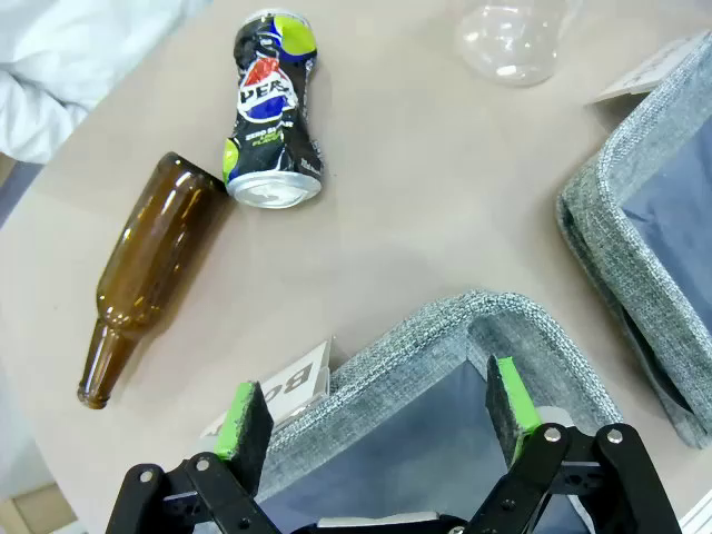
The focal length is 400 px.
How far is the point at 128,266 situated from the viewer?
22.8 centimetres

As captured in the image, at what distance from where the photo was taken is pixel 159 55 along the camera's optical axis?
0.303 m

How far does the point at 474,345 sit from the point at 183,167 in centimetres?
20.5

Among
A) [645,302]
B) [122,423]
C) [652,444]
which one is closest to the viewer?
[645,302]

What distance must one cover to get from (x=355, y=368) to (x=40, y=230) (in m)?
0.342

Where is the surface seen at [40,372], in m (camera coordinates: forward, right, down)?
(0.295, -0.303, 0.095)

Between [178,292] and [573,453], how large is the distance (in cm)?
26.5

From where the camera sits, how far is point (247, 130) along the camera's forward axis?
8.82 inches

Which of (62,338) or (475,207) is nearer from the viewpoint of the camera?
(475,207)

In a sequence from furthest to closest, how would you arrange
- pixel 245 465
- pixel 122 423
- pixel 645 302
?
pixel 122 423, pixel 645 302, pixel 245 465

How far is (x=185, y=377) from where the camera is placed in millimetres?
267

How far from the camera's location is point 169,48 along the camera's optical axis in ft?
0.988

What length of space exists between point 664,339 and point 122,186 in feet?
1.279

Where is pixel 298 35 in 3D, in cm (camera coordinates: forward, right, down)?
(23.3, -3.8, -15.7)

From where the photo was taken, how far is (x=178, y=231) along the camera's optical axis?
235 millimetres

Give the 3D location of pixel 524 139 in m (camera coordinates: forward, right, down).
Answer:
(0.243, 0.112, -0.089)

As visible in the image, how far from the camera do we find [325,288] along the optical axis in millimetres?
256

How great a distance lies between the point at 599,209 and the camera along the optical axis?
16.1 cm

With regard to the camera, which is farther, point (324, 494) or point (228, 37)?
point (228, 37)

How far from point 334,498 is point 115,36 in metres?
0.475

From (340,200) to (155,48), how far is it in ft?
0.815

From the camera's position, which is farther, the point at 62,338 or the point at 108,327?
the point at 62,338

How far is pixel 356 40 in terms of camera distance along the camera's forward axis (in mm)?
270
